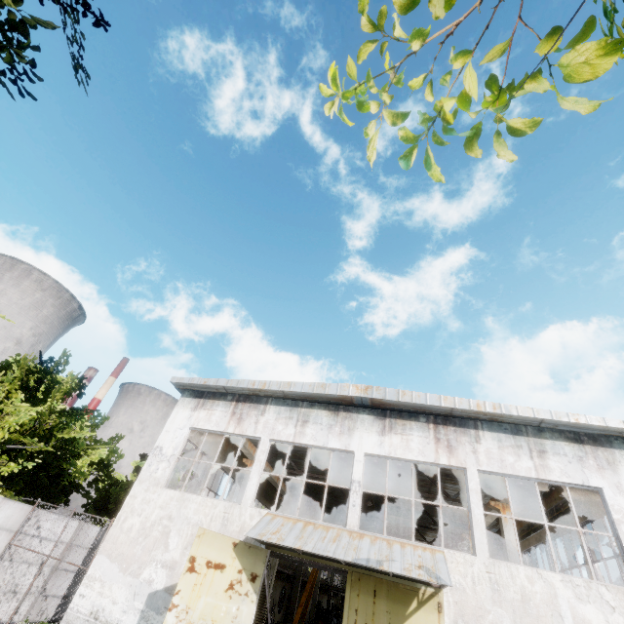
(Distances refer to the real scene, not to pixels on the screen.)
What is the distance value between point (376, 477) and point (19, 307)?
82079 millimetres

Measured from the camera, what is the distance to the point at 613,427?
36.0 ft

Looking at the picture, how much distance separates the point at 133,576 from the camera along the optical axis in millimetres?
11039

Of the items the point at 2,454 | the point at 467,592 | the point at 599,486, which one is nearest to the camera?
the point at 467,592

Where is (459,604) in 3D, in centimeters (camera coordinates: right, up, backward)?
(431, -854, -909)

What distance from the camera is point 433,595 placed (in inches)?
367

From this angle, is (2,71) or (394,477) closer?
(2,71)

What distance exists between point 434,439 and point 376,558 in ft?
15.9

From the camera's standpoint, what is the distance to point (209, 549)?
9586mm

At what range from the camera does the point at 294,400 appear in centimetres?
1490

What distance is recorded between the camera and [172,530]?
38.8ft

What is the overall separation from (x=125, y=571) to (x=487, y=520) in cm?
1693

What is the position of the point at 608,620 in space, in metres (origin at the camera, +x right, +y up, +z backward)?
(7.98, -8.29, -8.38)

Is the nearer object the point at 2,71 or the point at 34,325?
the point at 2,71

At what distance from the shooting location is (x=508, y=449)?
11.6 m

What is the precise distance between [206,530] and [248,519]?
2291mm

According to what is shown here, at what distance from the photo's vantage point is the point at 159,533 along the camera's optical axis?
11.8 metres

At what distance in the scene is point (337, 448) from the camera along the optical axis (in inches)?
504

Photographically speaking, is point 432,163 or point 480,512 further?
point 480,512

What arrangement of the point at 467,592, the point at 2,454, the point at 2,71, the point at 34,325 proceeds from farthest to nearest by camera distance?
1. the point at 34,325
2. the point at 2,454
3. the point at 467,592
4. the point at 2,71

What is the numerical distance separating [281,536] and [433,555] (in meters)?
4.74

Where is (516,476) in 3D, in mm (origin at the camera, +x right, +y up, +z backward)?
(7283, -5858, -11125)

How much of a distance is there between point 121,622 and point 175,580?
6.22ft
